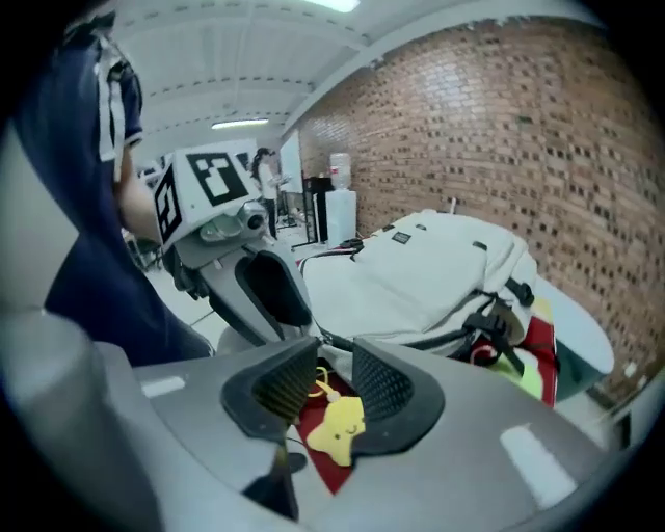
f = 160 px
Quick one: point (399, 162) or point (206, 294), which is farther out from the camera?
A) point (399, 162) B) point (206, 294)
A
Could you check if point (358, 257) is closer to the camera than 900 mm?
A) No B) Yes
B
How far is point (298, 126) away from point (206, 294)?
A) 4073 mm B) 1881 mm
A
